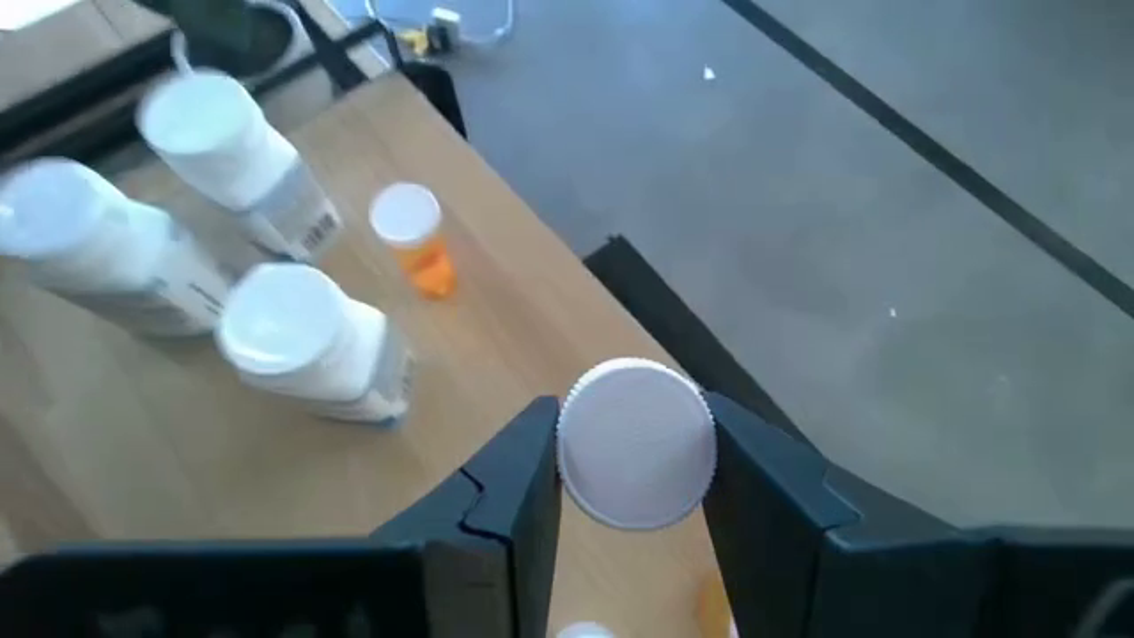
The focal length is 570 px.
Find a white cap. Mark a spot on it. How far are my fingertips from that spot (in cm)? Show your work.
Where the fingertips would meet: at (634, 417), depth: about 10.9 cm
White cap: at (633, 442), depth: about 8.9 cm
Ahead = object depth - fingertip depth = 8.9 - 10.9 = -2.0 cm
Right of the fingertips: about -0.2 cm
Down from the fingertips: about 0.0 cm
Distance = sqrt(ahead^2 + right^2 + down^2) = sqrt((-2.0)^2 + (-0.2)^2 + 0.0^2) = 2.0 cm
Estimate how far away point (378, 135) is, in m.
0.31
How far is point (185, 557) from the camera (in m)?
0.03
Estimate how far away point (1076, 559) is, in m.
0.04
